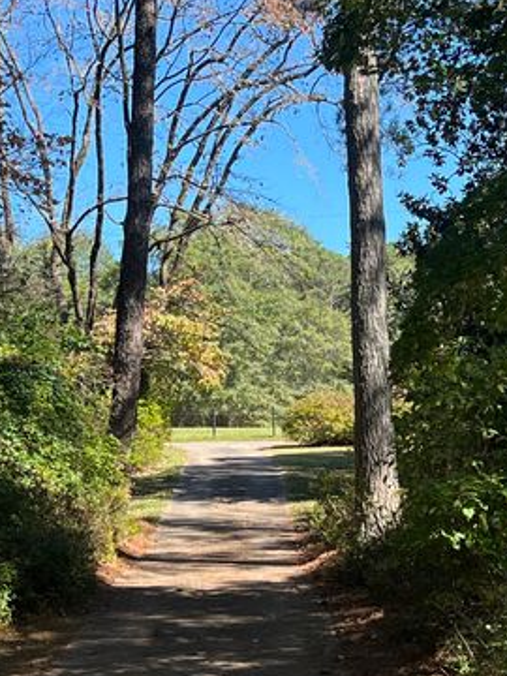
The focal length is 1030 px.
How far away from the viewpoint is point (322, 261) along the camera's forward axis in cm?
7798

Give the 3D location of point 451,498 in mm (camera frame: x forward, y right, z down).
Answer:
(6723, 1291, 1047)

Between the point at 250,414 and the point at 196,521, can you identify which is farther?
the point at 250,414

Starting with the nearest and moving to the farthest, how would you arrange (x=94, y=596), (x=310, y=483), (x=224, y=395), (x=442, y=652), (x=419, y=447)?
(x=442, y=652)
(x=419, y=447)
(x=94, y=596)
(x=310, y=483)
(x=224, y=395)

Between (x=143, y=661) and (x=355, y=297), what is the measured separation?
587cm

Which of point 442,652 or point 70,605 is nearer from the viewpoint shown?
point 442,652

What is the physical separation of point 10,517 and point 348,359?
6528 centimetres

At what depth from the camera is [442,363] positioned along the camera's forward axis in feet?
26.2

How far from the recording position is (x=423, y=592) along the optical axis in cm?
885

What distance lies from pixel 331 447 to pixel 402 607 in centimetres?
2759

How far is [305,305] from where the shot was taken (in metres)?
76.0

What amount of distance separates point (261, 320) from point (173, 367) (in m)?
40.7

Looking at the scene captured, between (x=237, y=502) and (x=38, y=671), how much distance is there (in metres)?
12.8

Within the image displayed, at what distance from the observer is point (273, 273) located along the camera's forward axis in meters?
26.8

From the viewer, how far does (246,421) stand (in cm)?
7240

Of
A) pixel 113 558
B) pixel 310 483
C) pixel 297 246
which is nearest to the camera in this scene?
pixel 113 558

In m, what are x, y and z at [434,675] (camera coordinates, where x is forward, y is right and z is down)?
(7.29, 1.28, 2.39)

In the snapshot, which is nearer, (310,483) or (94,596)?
(94,596)

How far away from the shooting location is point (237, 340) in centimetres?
6706

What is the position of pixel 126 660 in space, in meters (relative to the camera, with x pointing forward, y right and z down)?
(8.29, -1.03, 2.61)

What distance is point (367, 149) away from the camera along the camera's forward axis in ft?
41.8

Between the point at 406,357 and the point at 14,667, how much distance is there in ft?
12.9

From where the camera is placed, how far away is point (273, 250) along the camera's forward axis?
24421 millimetres
